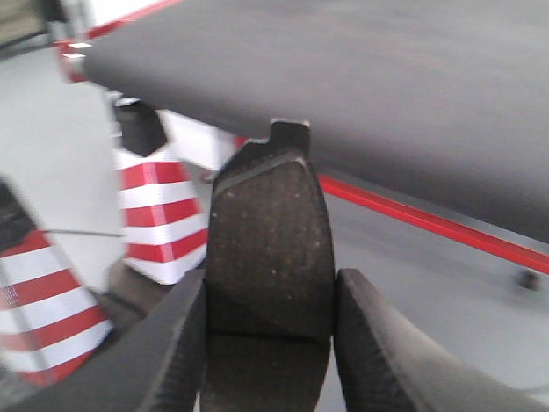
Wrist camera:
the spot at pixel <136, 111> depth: 104.5 cm
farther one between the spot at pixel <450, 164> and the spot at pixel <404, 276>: The spot at pixel <404, 276>
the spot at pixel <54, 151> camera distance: 204.8 cm
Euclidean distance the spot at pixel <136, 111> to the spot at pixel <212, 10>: 29.9 cm
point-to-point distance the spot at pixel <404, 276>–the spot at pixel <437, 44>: 88.1 cm
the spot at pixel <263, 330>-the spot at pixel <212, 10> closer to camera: The spot at pixel <263, 330>
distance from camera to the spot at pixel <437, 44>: 81.6 cm
